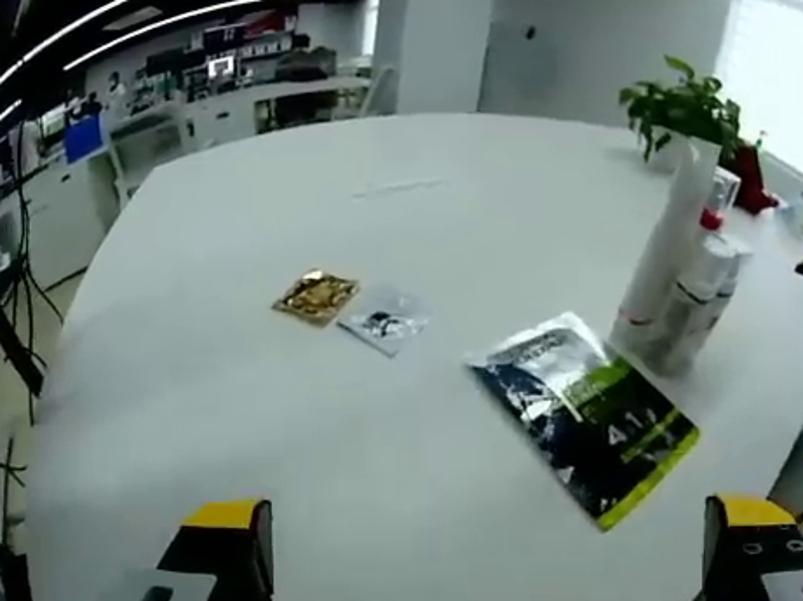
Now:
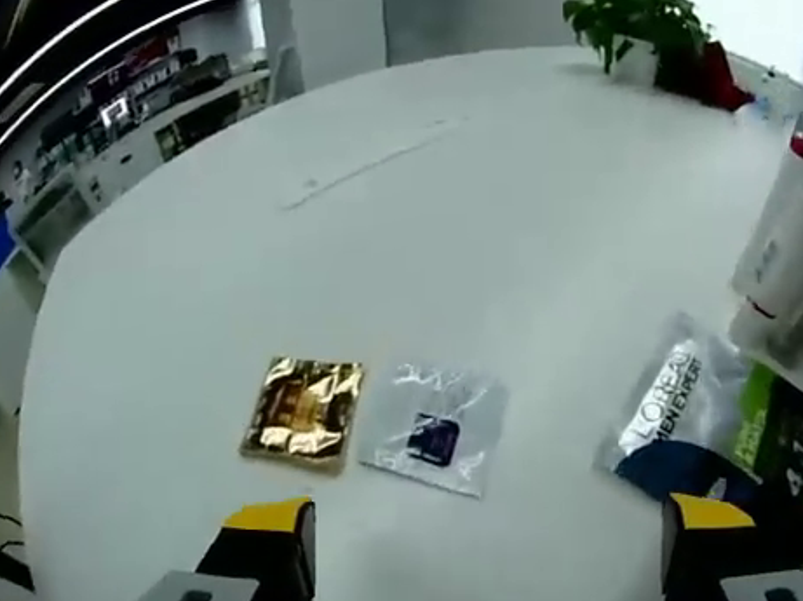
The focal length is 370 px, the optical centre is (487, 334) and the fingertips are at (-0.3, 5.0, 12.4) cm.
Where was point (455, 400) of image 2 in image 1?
[402, 310]
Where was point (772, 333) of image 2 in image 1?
[638, 339]
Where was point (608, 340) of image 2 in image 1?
[509, 310]
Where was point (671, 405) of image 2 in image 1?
[530, 351]
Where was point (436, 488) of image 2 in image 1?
[371, 346]
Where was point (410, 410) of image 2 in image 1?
[376, 307]
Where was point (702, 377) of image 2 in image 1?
[563, 345]
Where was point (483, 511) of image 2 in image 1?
[389, 361]
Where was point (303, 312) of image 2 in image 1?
[338, 252]
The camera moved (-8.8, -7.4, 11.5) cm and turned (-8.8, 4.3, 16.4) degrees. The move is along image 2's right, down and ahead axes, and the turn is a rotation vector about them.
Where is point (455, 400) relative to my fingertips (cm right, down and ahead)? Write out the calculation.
In image 1: (402, 310)
Lens distortion: small
Corrected for the turn = (402, 310) rotated by (8.8, -4.3, -16.4) degrees = (359, 282)
Parallax in y = 282 − 400 = -118 px
Pixels from centre = 282 − 334 = -52 px
Depth = (focal length × move down − pixels from centre × move ahead) ÷ parallax = (370 × (-7.4) − (-52) × 11.5) ÷ (-118) = (-2738 − (-598)) ÷ (-118) = -2140 ÷ (-118) = 18.1 cm
Right of the camera = (x − centre x) × depth ÷ focal length = (455 − 487) × 18.1 ÷ 370 = -1.6 cm
Down from the camera = (y − centre y) × depth ÷ focal length = (400 − 334) × 18.1 ÷ 370 = 3.2 cm
From the fingertips = (right, down, depth) − fingertips = (-1.6, 3.2, 18.1) − (-0.3, 5.0, 12.4) = (-1.3, -1.8, 5.7) cm
Between the fingers? no
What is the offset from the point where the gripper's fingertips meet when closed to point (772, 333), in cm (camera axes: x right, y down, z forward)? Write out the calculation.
In image 1: (638, 339)
Lens distortion: too large to triangulate
Estimated depth ≈ 18.7 cm
Right of the camera ≈ 18.4 cm
Down from the camera ≈ 0.0 cm
From the fingertips = (right, down, depth) − fingertips = (18.4, 0.0, 18.7) − (-0.3, 5.0, 12.4) = (18.7, -5.0, 6.3) cm
Between the fingers? no
